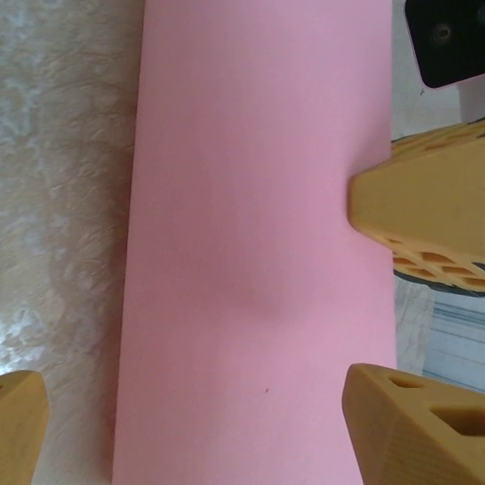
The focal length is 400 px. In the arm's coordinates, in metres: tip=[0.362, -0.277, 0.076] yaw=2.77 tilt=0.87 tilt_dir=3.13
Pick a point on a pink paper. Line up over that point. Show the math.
Pink paper: at (256, 297)
Where the gripper would land: (65, 321)
Offset right in the picture ≈ 0.024 m
Offset up in the picture ≈ 0.016 m
Picture right, in the arm's axes = (cos(yaw), sin(yaw)) = (cos(2.77), sin(2.77)) = (-0.932, 0.363)
Picture up, in the arm's axes = (-sin(yaw), cos(yaw)) = (-0.363, -0.932)
Move = offset right * picture right + offset up * picture up = 0.024 * (-0.932, 0.363) + 0.016 * (-0.363, -0.932) = (-0.028, -0.006) m
Goal = tip + move = (0.362, -0.277) + (-0.028, -0.006) = (0.334, -0.283) m
Distance to move = sqrt((-0.028)^2 + (-0.006)^2) = 0.029 m
Already lined up (within 0.02 m)? 0.029 >= 0.02, so no
